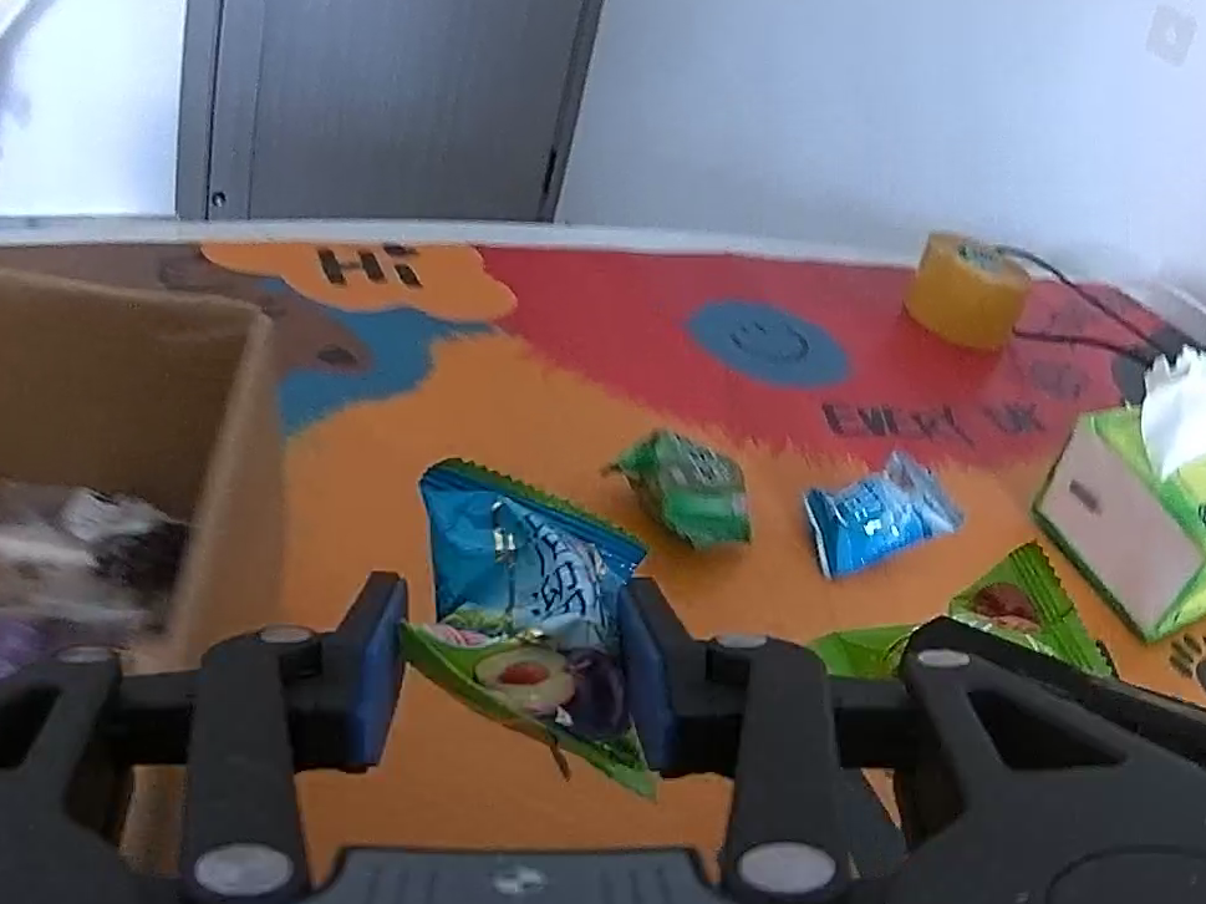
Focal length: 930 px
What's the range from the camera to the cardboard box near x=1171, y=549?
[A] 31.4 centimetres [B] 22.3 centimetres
[A] 31.4 centimetres
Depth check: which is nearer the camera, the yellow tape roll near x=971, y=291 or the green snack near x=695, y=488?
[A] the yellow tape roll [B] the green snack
[B] the green snack
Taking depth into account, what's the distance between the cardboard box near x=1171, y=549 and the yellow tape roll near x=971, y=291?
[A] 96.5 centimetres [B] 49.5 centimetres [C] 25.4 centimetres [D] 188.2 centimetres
[C] 25.4 centimetres
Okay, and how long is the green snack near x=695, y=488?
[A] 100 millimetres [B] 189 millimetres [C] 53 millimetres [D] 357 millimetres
[C] 53 millimetres
